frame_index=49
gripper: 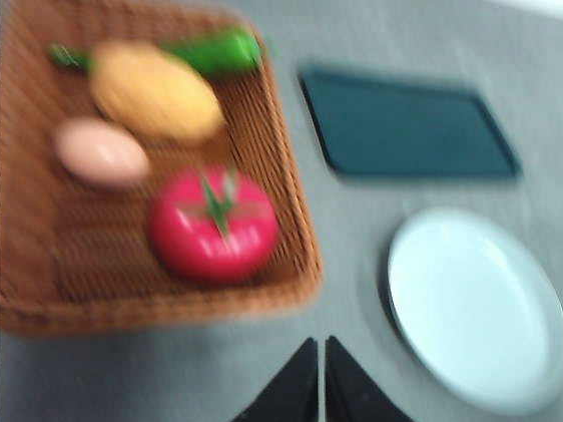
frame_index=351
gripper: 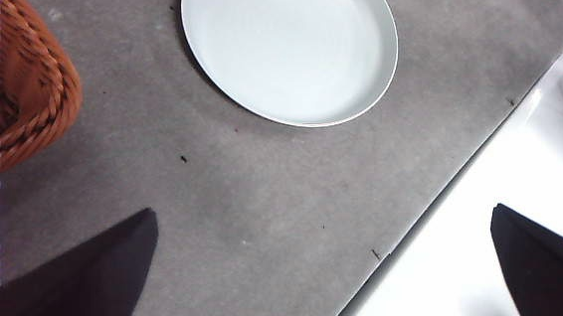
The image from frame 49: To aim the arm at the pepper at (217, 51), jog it 9cm left and 9cm up.
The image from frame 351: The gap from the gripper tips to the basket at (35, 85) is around 21cm.
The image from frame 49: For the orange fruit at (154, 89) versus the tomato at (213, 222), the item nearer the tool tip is the tomato.
